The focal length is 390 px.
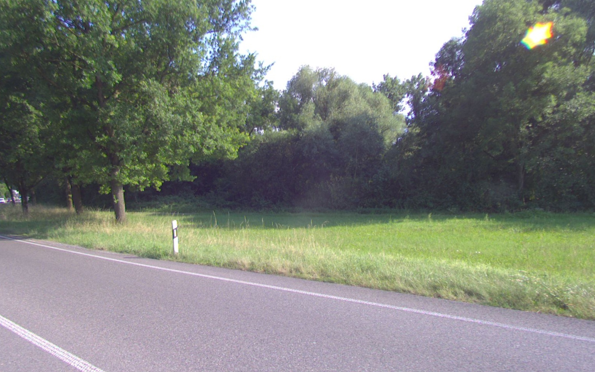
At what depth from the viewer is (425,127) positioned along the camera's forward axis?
32824mm

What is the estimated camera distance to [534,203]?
2824 cm

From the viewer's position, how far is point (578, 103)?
26.6 meters

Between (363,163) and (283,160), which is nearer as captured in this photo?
(363,163)

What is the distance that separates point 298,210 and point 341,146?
24.5 feet

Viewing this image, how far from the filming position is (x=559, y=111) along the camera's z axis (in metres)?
28.0

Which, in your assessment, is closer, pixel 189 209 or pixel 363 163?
pixel 363 163

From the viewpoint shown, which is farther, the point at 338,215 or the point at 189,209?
the point at 189,209

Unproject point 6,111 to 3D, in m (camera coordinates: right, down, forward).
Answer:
(-16.27, -4.06, 20.37)

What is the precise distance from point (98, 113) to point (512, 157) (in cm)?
2997

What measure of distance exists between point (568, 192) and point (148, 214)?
36.3 meters

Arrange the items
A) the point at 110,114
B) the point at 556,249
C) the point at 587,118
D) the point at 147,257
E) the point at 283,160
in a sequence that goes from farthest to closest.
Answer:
the point at 283,160 → the point at 587,118 → the point at 110,114 → the point at 556,249 → the point at 147,257

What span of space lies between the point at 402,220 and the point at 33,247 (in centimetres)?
1998

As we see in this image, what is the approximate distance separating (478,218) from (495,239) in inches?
373

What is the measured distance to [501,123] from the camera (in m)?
27.4

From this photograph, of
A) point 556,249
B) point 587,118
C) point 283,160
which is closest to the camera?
point 556,249

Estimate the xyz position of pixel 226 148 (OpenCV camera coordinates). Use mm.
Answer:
(-4256, -2179, 22777)

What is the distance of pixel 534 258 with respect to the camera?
467 inches

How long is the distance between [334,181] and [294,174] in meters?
4.23

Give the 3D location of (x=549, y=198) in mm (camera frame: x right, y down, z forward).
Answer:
(17550, 907, 28646)

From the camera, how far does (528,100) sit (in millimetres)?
26960

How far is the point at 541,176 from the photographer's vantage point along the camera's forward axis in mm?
29028

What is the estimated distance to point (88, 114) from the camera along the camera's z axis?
17335mm
